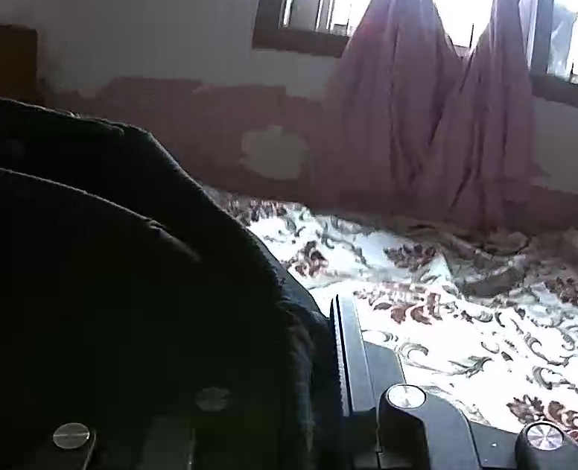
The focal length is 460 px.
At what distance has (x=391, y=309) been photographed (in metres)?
0.633

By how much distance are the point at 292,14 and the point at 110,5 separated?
64.5cm

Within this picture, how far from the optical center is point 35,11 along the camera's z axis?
1363 mm

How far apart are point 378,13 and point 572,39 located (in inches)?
24.81

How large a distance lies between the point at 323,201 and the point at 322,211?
180 millimetres

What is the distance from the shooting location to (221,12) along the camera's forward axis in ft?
4.297

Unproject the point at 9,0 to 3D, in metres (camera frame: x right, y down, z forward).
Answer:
(-0.977, -0.780, 1.220)

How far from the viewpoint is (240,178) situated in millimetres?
1421

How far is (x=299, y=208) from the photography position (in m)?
1.120

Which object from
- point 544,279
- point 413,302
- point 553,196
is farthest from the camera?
point 553,196

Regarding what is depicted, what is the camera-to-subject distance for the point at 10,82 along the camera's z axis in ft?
4.276

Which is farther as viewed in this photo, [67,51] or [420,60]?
[67,51]

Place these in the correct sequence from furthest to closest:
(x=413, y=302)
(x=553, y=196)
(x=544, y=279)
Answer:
1. (x=553, y=196)
2. (x=544, y=279)
3. (x=413, y=302)

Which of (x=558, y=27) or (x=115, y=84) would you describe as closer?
(x=558, y=27)

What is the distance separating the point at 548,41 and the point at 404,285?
97.8 centimetres

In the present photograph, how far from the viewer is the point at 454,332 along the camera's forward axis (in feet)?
1.951

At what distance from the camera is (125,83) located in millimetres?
1428

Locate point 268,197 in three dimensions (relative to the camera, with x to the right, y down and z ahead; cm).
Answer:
(-6.3, -11.6, 141.2)

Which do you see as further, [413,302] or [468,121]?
[468,121]

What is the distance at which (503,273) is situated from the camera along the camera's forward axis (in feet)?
3.151

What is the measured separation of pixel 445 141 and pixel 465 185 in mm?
139

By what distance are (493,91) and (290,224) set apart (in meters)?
0.682

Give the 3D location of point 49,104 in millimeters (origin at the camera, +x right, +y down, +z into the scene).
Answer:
(-896, -466, 1501)
